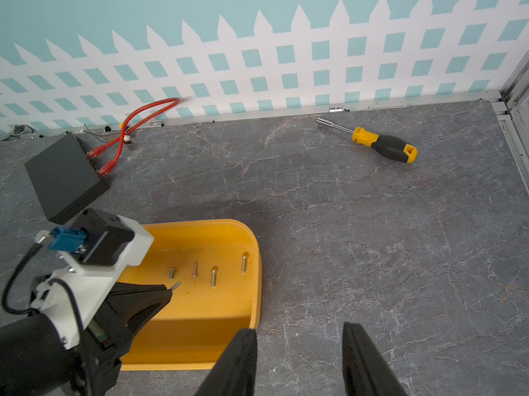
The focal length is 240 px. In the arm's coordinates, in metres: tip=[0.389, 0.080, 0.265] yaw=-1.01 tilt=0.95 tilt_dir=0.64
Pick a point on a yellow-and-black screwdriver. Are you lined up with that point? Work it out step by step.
Yellow-and-black screwdriver: at (386, 142)
Spot straight below the gripper: (321, 345)
Offset right in the picture ≈ 0.117 m
Offset up in the picture ≈ 0.281 m
Picture right, in the arm's axes = (cos(yaw), sin(yaw)) = (cos(-1.01), sin(-1.01)) = (0.532, -0.847)
Picture up, in the arm's axes = (-sin(yaw), cos(yaw)) = (0.847, 0.532)
Move = offset right * picture right + offset up * picture up = 0.117 * (0.532, -0.847) + 0.281 * (0.847, 0.532) = (0.300, 0.050) m
Goal = tip + move = (0.389, 0.080) + (0.300, 0.050) = (0.689, 0.130) m
Distance to move = sqrt(0.300^2 + 0.050^2) = 0.304 m
Lined up (within 0.02 m)? 0.304 >= 0.02, so no
